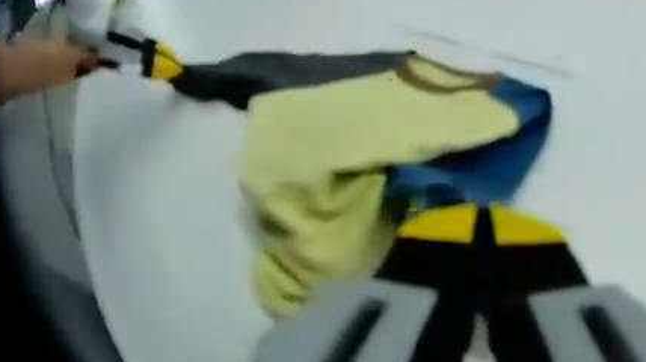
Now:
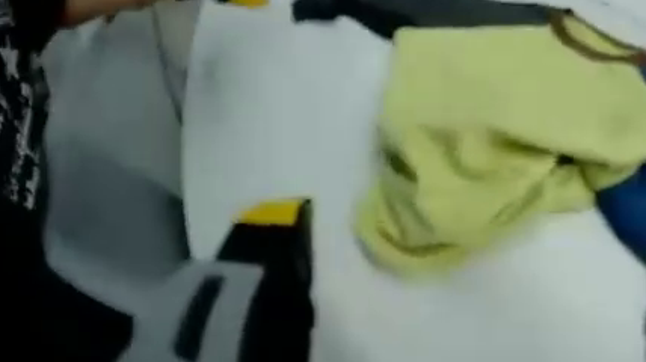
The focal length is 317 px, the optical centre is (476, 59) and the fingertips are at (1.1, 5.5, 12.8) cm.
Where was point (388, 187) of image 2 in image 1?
[270, 249]
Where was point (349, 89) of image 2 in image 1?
[215, 162]
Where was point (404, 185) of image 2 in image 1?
[280, 242]
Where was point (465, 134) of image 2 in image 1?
[320, 182]
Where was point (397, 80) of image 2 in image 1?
[254, 144]
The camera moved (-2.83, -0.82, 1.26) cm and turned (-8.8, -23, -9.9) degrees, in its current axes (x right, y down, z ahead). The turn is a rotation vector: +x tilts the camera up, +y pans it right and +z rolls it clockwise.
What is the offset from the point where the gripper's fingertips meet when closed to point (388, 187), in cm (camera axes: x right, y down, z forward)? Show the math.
In image 1: (270, 249)
Lens distortion: too large to triangulate
Estimated depth ≈ 21.5 cm
Right of the camera ≈ -6.5 cm
Down from the camera ≈ 9.5 cm
Offset = (right, down, depth) - fingertips = (-6.5, 9.5, 21.5) - (1.1, 5.5, 12.8) = (-7.6, 4.0, 8.7) cm
Between the fingers? no
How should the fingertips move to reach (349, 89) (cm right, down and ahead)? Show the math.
In image 1: (215, 162)
Lens distortion: too large to triangulate
Estimated depth ≈ 30.7 cm
Right of the camera ≈ -13.0 cm
Down from the camera ≈ 3.1 cm
Offset = (right, down, depth) - fingertips = (-13.0, 3.1, 30.7) - (1.1, 5.5, 12.8) = (-14.1, -2.4, 17.9) cm
Between the fingers? no
